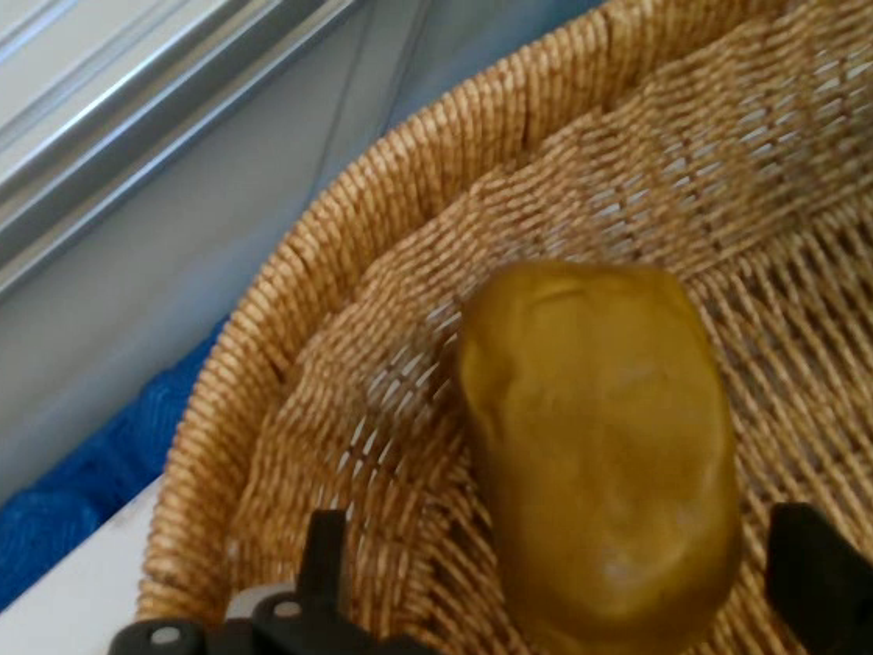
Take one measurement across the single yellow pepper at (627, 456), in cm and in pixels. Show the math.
True size: about 5.0 cm
Edges: (480, 486), (734, 436)
Size in the image = sqrt((734 - 480)^2 + (486 - 436)^2) = 259 px
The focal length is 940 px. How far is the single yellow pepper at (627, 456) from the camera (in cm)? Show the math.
Depth = focal length * true size / size in the image = 940 * 5.0 / 259 = 18.1 cm
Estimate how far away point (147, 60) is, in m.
0.329
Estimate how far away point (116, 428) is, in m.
0.565
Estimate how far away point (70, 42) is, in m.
0.333
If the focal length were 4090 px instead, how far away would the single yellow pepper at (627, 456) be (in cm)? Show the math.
Depth = focal length * true size / size in the image = 4090 * 5.0 / 259 = 79.0 cm
